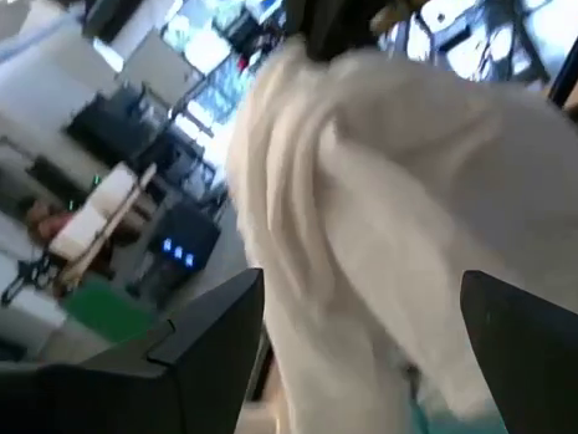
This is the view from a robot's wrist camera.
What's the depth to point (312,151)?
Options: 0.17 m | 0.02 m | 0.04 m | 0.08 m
0.17 m
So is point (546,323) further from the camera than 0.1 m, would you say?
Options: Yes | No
No
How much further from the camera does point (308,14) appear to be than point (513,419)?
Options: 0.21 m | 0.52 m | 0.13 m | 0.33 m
0.13 m
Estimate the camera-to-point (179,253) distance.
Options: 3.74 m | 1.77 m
3.74 m
